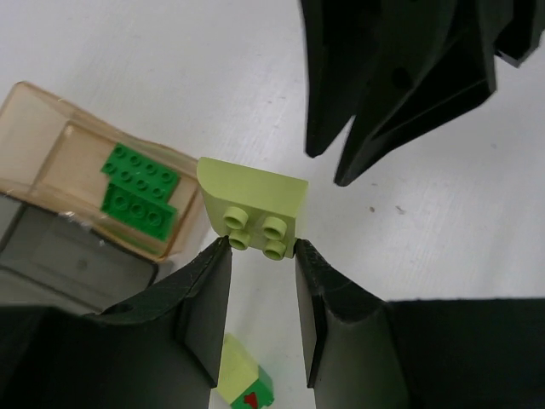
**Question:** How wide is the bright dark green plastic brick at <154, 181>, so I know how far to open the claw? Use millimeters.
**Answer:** I'd say 29 mm.

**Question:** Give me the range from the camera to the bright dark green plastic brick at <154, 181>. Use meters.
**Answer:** Estimated at 0.296 m.

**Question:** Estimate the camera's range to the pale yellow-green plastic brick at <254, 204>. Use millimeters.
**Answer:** About 125 mm from the camera.

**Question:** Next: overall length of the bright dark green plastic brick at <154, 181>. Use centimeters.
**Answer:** I make the bright dark green plastic brick at <154, 181> about 6.5 cm.

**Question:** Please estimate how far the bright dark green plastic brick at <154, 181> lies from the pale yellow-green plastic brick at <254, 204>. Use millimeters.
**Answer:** Just about 199 mm.

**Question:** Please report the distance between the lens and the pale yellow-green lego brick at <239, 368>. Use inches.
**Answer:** About 10.5 in.

